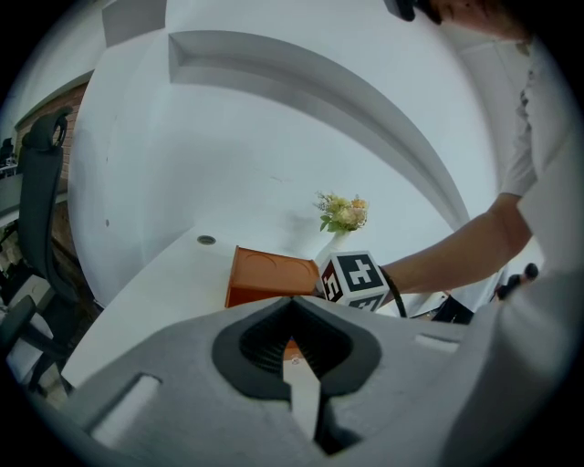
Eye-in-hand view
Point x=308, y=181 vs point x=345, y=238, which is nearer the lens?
point x=345, y=238
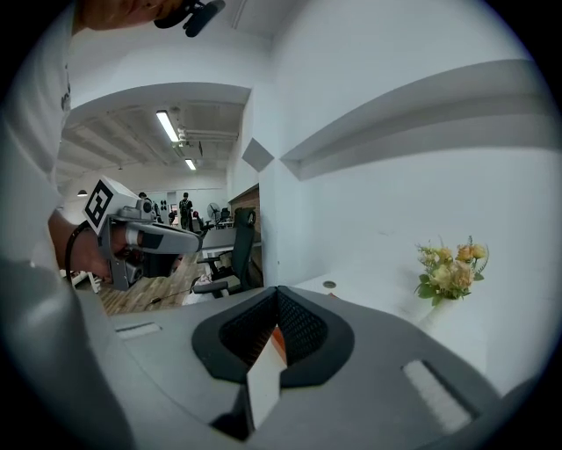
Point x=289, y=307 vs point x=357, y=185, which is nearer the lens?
point x=289, y=307
